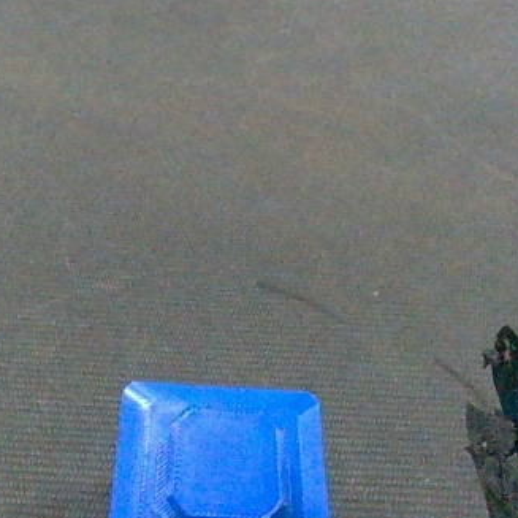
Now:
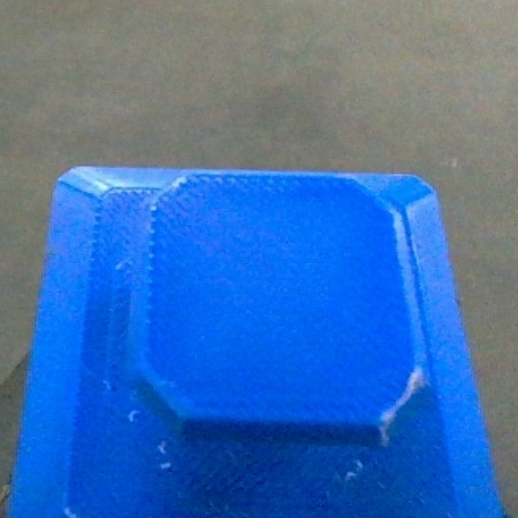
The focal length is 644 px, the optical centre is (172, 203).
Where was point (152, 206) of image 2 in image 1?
moved
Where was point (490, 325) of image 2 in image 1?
[448, 173]
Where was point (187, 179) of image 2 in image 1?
moved
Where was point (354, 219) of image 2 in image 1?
moved
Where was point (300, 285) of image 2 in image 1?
moved
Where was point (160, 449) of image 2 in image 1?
moved
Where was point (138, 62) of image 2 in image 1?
out of view
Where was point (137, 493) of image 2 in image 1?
moved
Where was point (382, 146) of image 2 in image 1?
out of view
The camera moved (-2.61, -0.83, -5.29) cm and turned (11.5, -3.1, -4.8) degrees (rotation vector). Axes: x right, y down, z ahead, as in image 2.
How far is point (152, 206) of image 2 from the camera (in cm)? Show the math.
Same point in image 1: it moved, so can't triangulate
Estimated depth ≈ 6.8 cm
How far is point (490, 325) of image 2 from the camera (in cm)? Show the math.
Same point in image 1: (448, 173)
Lens distortion: small
Without the rotation = (448, 173) rotated by (-11.5, 3.1, 4.8) degrees = (491, 330)
Parallax in y = 330 - 325 = 5 px, too small to triangulate
Estimated depth ≈ 34.1 cm
